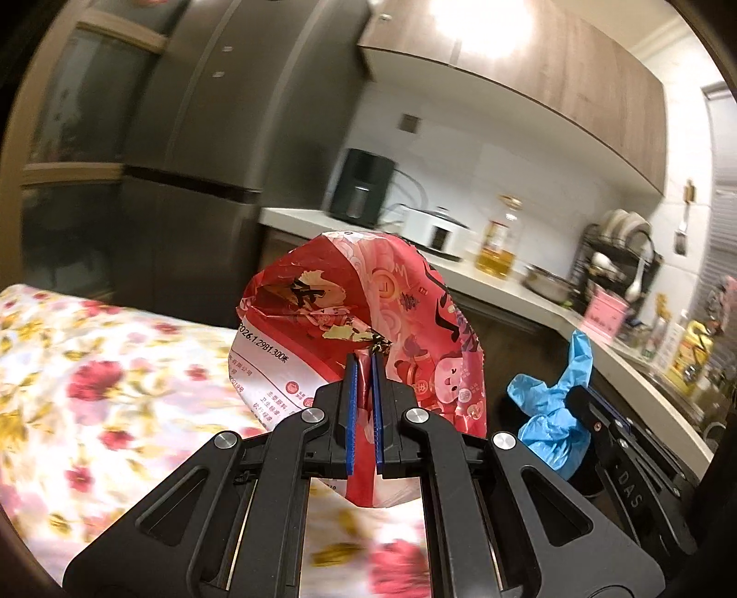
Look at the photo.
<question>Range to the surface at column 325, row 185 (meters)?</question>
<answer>1.218 meters</answer>
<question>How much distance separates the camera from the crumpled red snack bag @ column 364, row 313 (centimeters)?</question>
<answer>12.3 centimeters</answer>
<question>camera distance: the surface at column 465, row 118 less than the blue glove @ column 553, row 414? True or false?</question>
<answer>False</answer>
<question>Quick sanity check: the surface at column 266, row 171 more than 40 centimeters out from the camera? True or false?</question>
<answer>True</answer>
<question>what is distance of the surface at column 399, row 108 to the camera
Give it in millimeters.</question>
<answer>1145 millimeters</answer>
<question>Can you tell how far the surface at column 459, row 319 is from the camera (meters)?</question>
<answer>0.133 meters</answer>
